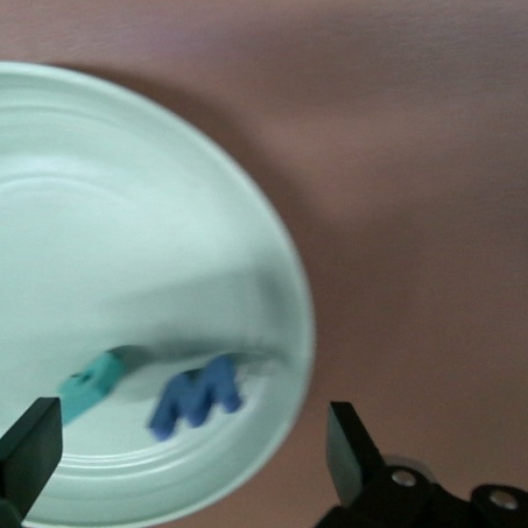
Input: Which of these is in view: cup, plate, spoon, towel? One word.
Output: Plate
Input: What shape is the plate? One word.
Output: Round
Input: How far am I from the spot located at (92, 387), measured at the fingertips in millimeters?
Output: 45
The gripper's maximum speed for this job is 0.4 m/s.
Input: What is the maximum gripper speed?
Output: The maximum gripper speed is 0.4 m/s.
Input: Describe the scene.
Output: A pale green plate sits on a brownish surface, partly cut off by the left edge of the photo. On it are a blue letter-shaped piece and a teal object. Two dark gripper fingers reach in from the bottom corners.
